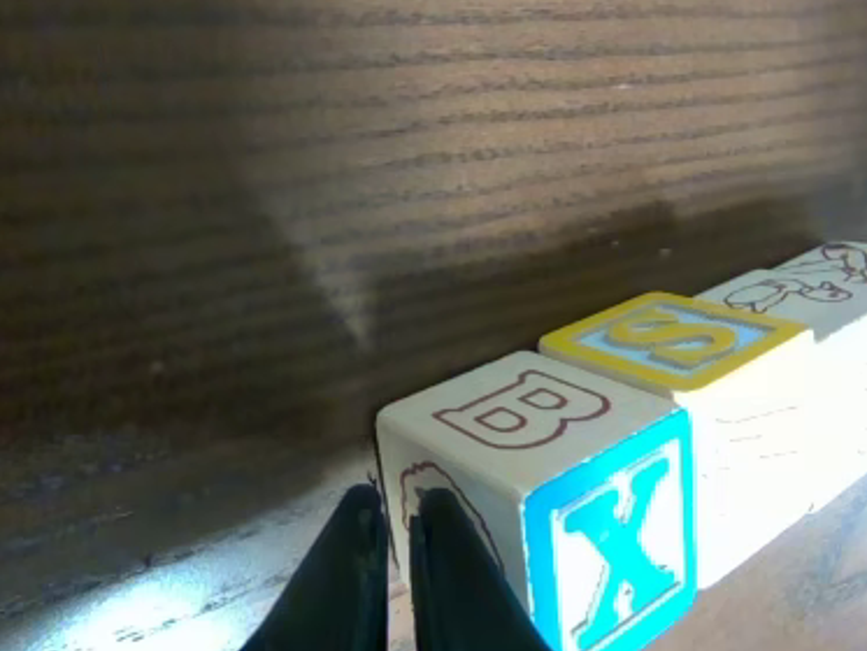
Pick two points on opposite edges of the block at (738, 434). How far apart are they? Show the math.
Real size ≈ 4.0 cm
Edge pixels: (644, 296), (796, 519)
Size in the image = √((796 − 644)² + (519 − 296)²) = 270 px
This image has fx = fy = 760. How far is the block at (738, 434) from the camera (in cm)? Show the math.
Depth = focal length × real size / size in the image = 760 × 4.0 / 270 = 11.3 cm
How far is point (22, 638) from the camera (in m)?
0.09
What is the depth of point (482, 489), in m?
0.09
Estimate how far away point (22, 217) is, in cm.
7.8
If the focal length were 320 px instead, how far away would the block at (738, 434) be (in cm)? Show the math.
Depth = focal length × real size / size in the image = 320 × 4.0 / 270 = 4.7 cm
